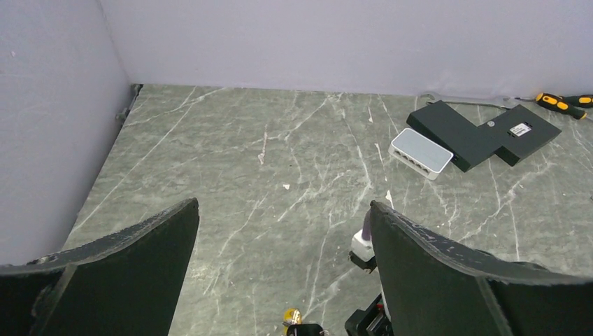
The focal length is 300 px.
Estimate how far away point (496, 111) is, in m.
0.689
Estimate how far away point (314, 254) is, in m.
0.451
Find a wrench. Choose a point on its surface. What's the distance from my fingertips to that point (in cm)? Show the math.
Where the fingertips would meet: at (283, 205), depth ~ 14.9 cm
Wrench: at (503, 101), depth ~ 71.1 cm
Ahead = object depth - fingertip depth = 71.1 - 14.9 = 56.2 cm
Right of the fingertips ~ 50.0 cm
Down from the fingertips ~ -17.9 cm
Straight-line distance = sqrt(ahead**2 + right**2 + down**2) = sqrt(56.2**2 + 50.0**2 + (-17.9)**2) = 77.3 cm
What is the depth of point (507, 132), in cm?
61.3
